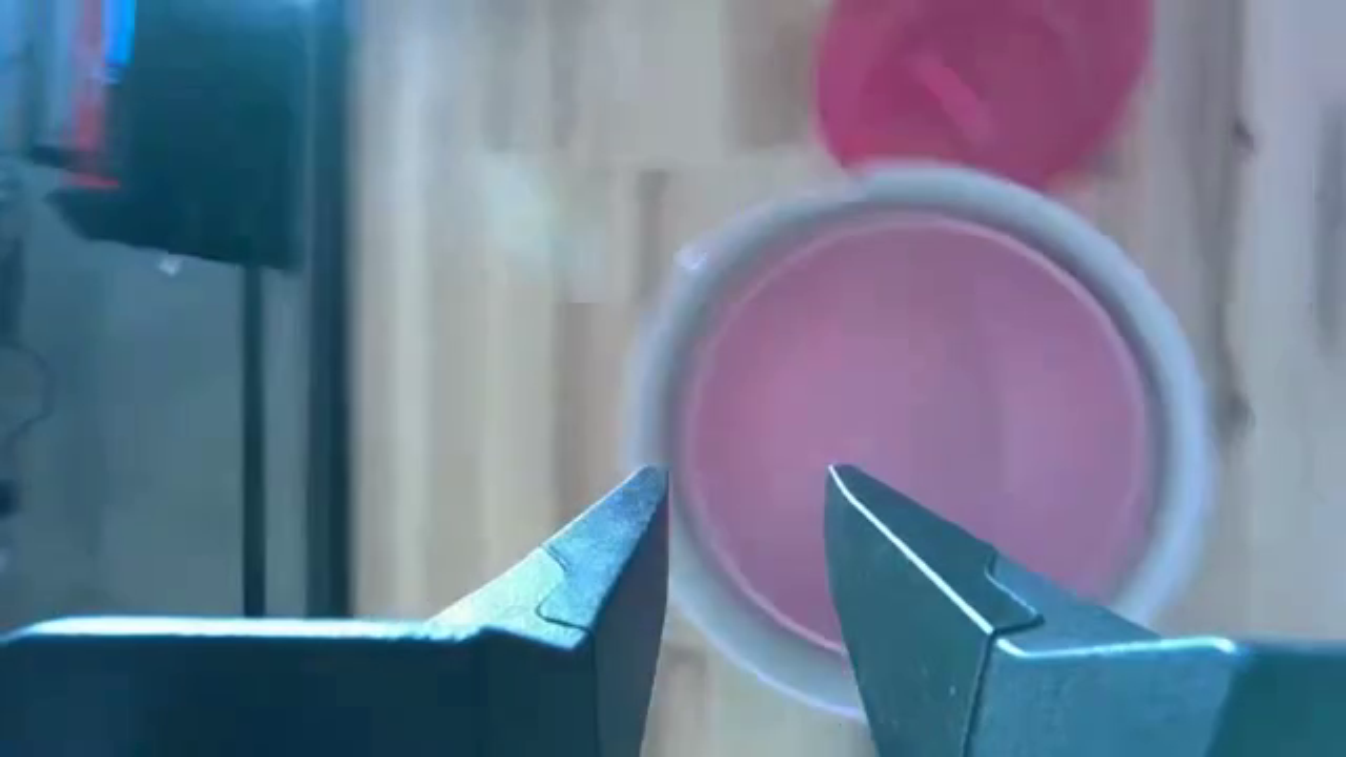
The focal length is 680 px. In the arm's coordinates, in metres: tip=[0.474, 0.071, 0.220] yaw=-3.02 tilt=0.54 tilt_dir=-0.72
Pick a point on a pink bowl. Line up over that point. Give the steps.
Pink bowl: pixel (924, 421)
Spot straight below the gripper: (880, 448)
Gap right in the image ≈ 0.022 m
Gap up in the image ≈ 0.012 m
Image right, in the arm's axes = (cos(yaw), sin(yaw)) = (cos(-3.02), sin(-3.02)) = (-0.993, -0.121)
Image up, in the arm's axes = (-sin(yaw), cos(yaw)) = (0.121, -0.993)
Move = gap right × image right + gap up × image up = 0.022 × (-0.993, -0.121) + 0.012 × (0.121, -0.993) = (-0.020, -0.015) m
Goal = tip + move = (0.474, 0.071) + (-0.020, -0.015) = (0.454, 0.056) m
Length of the move = √((-0.020)² + (-0.015)²) = 0.025 m
Lined up before the move (within 0.02 m)? 0.025 ≥ 0.02, so no
